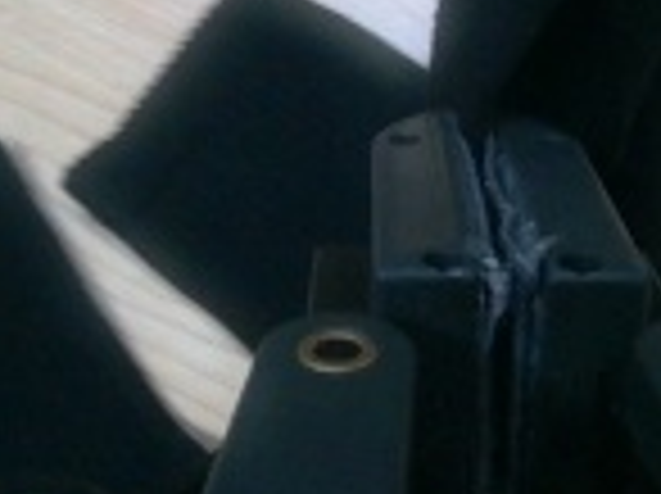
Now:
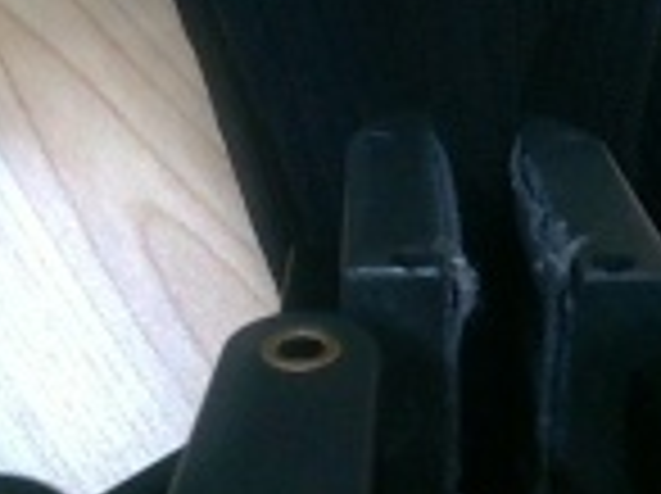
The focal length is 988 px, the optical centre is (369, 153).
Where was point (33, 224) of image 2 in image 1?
out of view
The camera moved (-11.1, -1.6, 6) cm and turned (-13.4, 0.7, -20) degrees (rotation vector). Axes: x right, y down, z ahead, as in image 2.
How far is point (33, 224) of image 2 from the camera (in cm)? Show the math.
Match in image 1: out of view, so can't triangulate
Depth ≈ 16.0 cm
